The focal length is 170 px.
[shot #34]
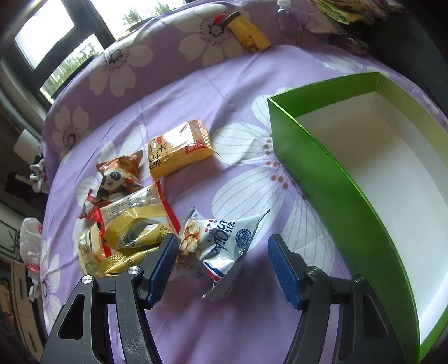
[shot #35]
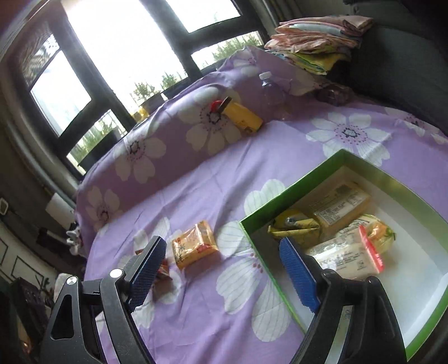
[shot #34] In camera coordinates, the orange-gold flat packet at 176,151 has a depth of 18.7 cm.
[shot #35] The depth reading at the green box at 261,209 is 22.3 cm.
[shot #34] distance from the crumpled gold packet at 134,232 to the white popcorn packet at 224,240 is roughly 7.3 cm
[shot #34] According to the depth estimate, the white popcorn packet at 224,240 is 11.0 cm from the camera.
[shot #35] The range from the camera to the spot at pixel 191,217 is 38.5 cm.
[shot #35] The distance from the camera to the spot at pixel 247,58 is 48.9 cm.
